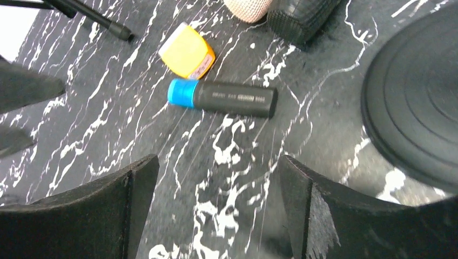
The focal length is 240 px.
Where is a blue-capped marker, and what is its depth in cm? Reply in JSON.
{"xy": [229, 98], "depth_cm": 19.6}
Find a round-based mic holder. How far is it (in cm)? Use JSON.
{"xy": [409, 100], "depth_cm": 13.1}
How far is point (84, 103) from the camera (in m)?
0.327
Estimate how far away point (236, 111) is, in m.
0.196
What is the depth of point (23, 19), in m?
0.496
